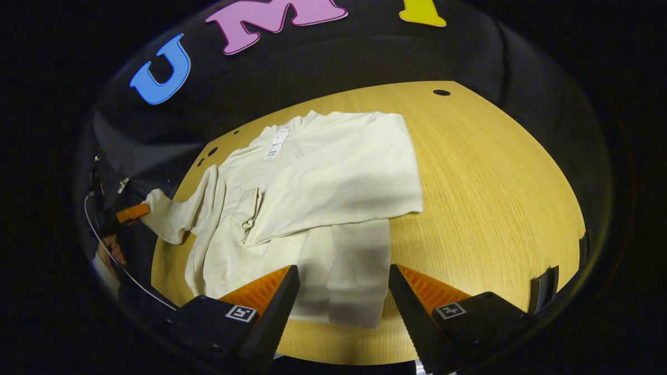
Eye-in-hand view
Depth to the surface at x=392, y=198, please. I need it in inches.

I'd estimate 8.8 in.

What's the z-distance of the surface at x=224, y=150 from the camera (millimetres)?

It's about 574 mm away.

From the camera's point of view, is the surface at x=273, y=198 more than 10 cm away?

Yep

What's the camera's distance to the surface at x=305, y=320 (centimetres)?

Depth: 15.8 cm.

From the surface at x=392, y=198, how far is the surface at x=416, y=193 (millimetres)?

I get 35 mm.

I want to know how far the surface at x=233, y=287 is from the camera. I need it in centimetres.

Depth: 19.9 cm.

